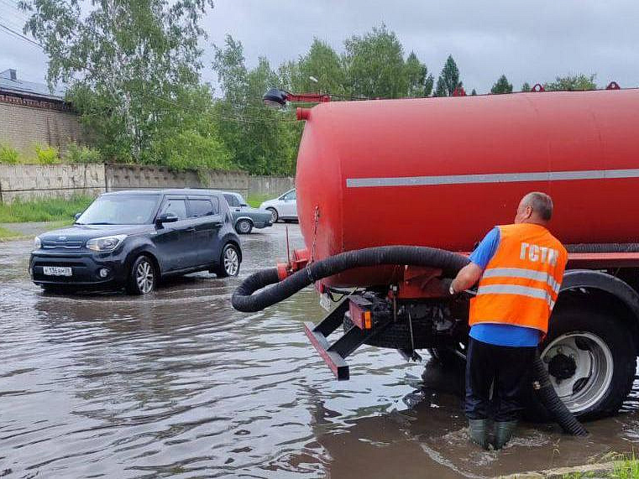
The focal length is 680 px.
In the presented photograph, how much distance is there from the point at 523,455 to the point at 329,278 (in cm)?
207

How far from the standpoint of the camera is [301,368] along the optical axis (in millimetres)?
6813

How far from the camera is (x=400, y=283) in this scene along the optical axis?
211 inches

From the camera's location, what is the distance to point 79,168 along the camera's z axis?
3094cm

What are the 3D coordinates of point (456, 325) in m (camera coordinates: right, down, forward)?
(1.10, 0.69, 5.45)

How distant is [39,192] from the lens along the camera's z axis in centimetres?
2858

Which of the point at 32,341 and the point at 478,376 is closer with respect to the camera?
the point at 478,376

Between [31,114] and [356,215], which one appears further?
[31,114]

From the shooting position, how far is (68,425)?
5176 millimetres

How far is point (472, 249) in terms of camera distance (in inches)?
210

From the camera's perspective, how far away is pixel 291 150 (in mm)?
63244

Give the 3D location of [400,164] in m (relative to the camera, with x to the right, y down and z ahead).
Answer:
(0.62, -0.57, 5.11)

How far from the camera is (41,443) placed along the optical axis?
15.8 ft

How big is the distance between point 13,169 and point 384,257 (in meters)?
25.9

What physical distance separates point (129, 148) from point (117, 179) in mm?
6651

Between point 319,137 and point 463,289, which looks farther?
point 319,137

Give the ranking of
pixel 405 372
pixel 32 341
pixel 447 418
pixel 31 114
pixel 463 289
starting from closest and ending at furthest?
pixel 463 289, pixel 447 418, pixel 405 372, pixel 32 341, pixel 31 114

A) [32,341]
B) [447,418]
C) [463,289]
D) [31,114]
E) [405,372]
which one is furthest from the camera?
[31,114]

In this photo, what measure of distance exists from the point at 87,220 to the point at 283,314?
4.66 meters

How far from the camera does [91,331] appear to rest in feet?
28.2

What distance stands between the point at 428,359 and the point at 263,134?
56.2 metres

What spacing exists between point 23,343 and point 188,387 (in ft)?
9.39

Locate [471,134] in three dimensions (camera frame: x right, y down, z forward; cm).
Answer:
(118, -81, 522)
